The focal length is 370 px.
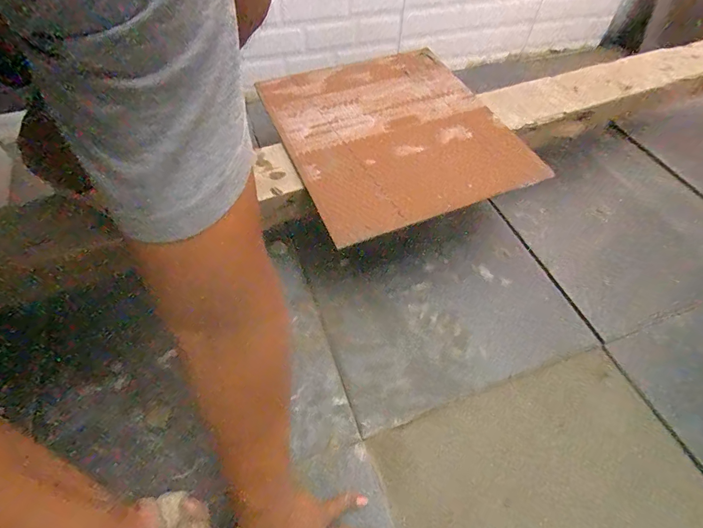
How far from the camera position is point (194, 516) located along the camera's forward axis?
310 mm

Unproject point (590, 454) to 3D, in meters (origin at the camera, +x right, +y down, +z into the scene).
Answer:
(0.302, 0.241, 0.465)

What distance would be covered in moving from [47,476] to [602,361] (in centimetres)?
65.1

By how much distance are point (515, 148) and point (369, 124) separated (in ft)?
0.766

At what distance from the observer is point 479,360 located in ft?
1.731

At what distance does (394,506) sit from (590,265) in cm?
67.4

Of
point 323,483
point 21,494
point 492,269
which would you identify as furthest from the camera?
point 492,269

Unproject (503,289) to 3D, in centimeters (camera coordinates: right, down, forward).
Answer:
(24.4, 4.0, 59.1)

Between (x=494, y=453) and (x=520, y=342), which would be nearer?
(x=494, y=453)

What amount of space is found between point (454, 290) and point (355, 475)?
0.989 feet

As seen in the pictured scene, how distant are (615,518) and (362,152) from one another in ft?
1.859

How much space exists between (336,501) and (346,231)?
31.6cm

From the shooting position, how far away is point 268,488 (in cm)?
39.7

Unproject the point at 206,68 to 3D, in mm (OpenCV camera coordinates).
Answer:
(-64, -86, 163)

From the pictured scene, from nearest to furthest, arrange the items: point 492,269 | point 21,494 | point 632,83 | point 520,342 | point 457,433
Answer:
point 21,494 < point 457,433 < point 520,342 < point 492,269 < point 632,83

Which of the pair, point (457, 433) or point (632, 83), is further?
point (632, 83)

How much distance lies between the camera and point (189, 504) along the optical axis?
317 mm

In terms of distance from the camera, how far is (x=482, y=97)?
64.0 cm

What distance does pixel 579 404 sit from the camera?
1.631 feet

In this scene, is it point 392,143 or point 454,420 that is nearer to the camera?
point 454,420

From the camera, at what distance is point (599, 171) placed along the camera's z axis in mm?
751

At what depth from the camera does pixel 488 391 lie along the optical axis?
0.504 metres

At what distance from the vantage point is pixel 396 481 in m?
0.446
